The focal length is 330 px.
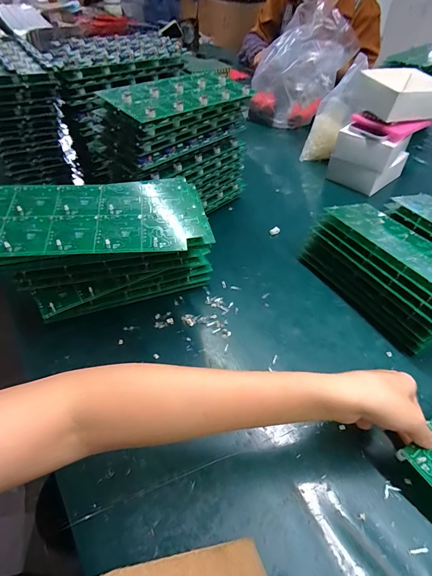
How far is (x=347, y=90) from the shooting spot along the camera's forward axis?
2.417 ft

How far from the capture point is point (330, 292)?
0.514m

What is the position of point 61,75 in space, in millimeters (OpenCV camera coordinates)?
(-242, -332, 522)

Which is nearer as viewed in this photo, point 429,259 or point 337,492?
point 337,492

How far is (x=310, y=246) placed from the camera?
545mm

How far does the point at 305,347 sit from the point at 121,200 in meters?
0.283

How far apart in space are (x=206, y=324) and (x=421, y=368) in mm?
274

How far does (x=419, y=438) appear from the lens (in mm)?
290

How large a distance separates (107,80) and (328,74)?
25.92 inches

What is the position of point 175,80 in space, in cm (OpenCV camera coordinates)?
(-6.3, -32.3, 51.9)

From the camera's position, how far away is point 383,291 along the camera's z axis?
44.3 centimetres

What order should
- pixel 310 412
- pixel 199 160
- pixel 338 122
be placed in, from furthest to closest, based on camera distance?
1. pixel 338 122
2. pixel 199 160
3. pixel 310 412

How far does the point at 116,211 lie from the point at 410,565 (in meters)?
0.424

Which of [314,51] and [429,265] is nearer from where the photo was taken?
[429,265]

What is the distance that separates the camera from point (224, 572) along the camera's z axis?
21.0 cm

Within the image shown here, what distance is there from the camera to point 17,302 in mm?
1712

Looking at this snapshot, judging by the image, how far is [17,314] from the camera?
69.28 inches

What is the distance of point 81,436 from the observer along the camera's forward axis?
9.22 inches

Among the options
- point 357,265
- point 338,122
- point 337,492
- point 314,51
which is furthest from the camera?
point 314,51

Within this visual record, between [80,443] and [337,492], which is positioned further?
[337,492]

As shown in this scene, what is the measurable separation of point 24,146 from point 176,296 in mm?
379

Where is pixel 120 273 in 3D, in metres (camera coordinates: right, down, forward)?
(-0.120, -0.018, 0.416)

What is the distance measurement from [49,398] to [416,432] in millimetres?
297
